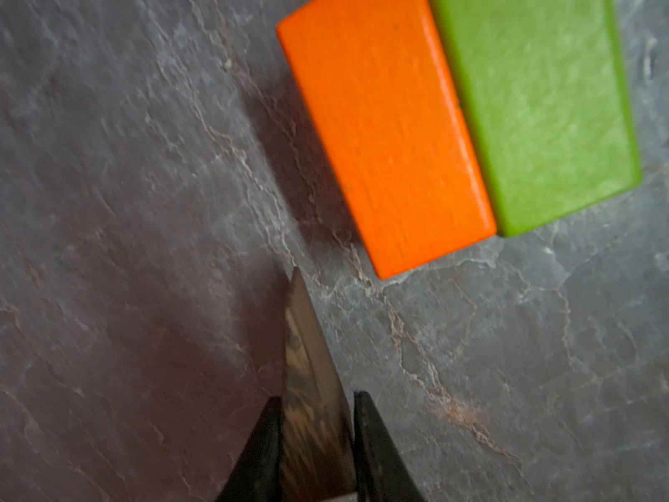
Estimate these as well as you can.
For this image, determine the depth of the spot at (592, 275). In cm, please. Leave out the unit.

10.0

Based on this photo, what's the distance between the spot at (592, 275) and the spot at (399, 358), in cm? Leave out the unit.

7.0

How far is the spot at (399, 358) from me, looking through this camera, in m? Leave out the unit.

0.115

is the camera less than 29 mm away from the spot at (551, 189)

nope

